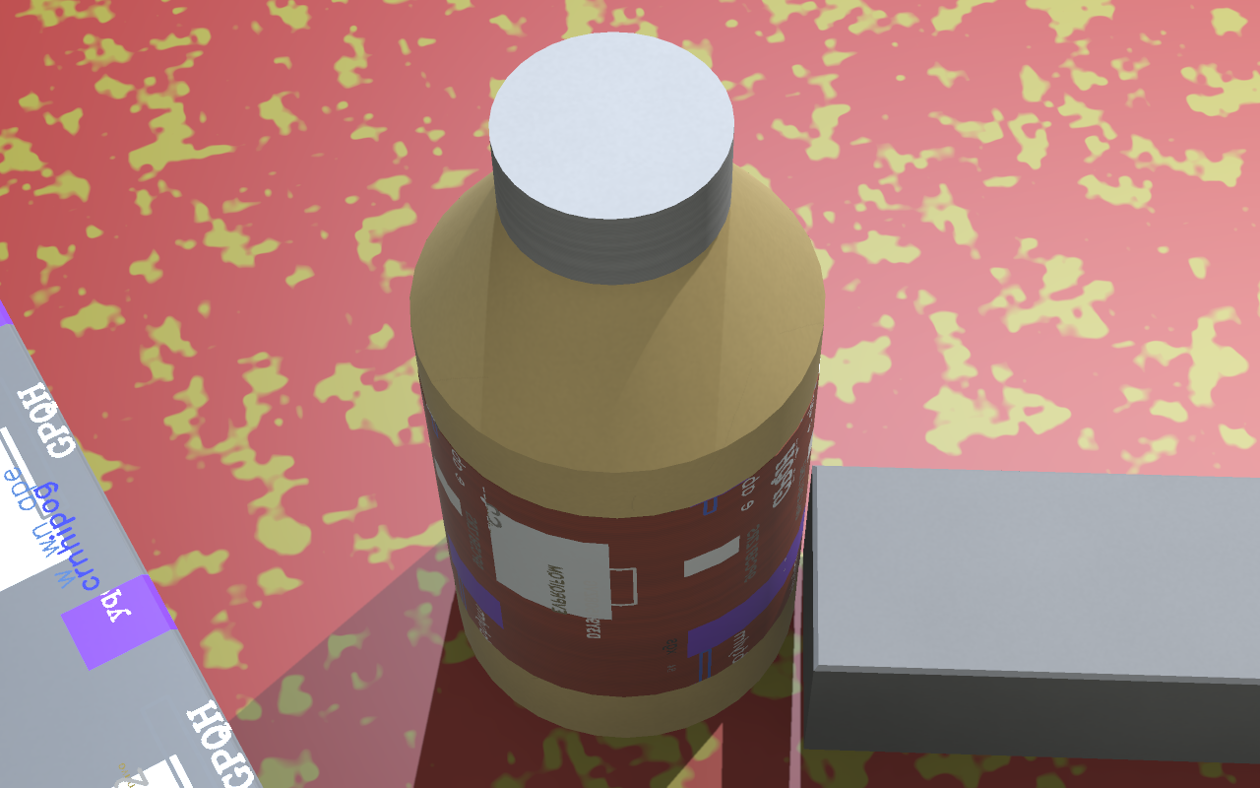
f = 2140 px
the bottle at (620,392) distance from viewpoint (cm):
27.1
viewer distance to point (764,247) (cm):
27.8
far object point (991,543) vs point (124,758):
point (991,543)
